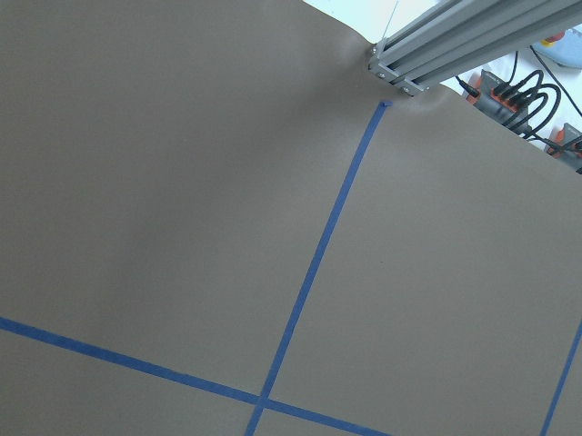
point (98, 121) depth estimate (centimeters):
38.7
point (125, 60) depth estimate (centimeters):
39.1
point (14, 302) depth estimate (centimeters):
37.2
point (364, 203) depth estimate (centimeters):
47.0
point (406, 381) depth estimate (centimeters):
49.4
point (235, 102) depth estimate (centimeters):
42.3
